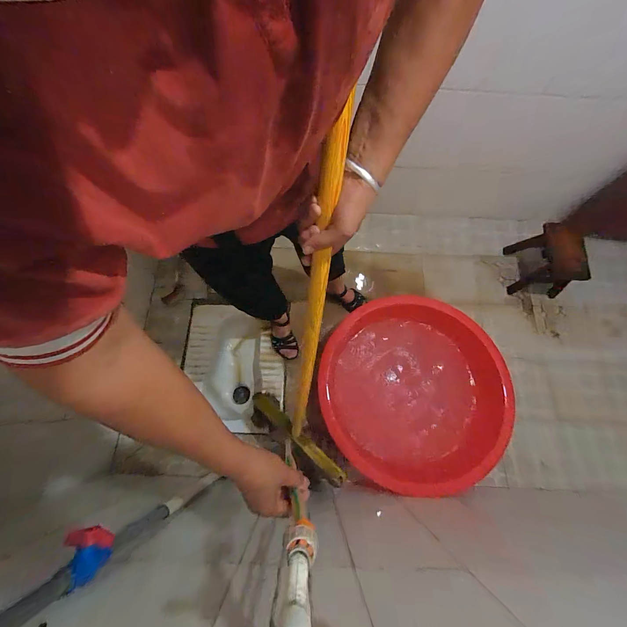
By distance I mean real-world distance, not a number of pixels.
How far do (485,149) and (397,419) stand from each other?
1318 millimetres

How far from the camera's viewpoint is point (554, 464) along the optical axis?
111.9 centimetres

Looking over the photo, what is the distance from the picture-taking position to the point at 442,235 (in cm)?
145.8

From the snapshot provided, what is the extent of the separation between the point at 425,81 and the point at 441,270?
4.058 ft

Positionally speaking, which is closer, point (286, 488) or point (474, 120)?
point (286, 488)

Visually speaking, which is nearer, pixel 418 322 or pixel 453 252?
pixel 418 322

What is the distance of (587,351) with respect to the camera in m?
1.408

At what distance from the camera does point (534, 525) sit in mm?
1209

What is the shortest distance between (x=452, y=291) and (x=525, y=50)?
971 millimetres

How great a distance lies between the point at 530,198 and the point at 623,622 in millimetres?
1566

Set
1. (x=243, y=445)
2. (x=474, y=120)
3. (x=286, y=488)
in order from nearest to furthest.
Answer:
(x=243, y=445) < (x=286, y=488) < (x=474, y=120)

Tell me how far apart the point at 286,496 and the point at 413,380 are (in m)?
0.891

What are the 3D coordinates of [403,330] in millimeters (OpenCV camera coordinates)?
(392, 76, 1263)

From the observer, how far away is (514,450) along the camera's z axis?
1169 mm

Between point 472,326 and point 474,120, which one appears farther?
point 474,120

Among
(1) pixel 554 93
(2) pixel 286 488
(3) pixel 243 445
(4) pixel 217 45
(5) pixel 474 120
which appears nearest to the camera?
(4) pixel 217 45

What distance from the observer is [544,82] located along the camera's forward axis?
116.3cm

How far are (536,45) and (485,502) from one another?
193.5 centimetres

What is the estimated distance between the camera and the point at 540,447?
3.804ft

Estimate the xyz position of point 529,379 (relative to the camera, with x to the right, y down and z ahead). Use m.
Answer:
(0.950, 0.291, 1.275)

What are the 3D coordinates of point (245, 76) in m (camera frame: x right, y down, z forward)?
(-0.038, -0.133, 0.163)

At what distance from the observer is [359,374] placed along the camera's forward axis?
1.182 metres

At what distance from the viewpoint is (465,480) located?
3.250ft
